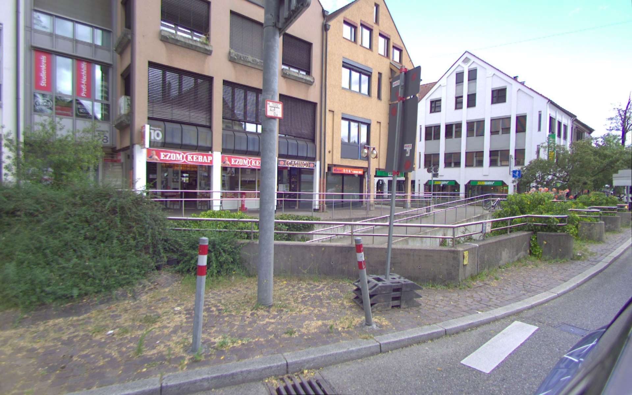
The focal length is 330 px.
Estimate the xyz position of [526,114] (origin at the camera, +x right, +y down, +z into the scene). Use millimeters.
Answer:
(23438, -8305, 35692)

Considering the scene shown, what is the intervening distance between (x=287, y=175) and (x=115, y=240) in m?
17.0

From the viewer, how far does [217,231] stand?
5286mm

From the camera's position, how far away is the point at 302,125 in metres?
19.3

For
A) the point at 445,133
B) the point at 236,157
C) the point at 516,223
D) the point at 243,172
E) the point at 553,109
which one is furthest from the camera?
the point at 445,133

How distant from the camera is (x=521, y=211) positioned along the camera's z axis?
26.8 feet

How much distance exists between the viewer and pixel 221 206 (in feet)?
60.4

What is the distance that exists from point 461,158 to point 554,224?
33008 millimetres

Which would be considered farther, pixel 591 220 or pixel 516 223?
pixel 591 220

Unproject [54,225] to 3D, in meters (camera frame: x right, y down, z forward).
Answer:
(-3.59, 0.43, 4.56)

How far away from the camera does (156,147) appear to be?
15.0 metres

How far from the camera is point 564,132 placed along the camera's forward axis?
36502 mm

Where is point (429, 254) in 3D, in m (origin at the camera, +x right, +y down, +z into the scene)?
(5.34, 2.64, 14.82)

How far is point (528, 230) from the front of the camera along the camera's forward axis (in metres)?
7.36

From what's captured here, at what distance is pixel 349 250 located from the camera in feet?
42.0

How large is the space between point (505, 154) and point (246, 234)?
32.2m

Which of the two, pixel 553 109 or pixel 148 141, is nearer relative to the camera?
pixel 148 141

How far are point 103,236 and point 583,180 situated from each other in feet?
99.7

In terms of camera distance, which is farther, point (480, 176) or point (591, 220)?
point (480, 176)

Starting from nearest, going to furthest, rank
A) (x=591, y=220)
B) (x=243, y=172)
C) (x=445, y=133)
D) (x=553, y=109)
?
(x=591, y=220), (x=243, y=172), (x=553, y=109), (x=445, y=133)

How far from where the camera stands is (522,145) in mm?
33667

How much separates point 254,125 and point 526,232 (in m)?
14.1

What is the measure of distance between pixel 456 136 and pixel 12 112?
38.7 meters
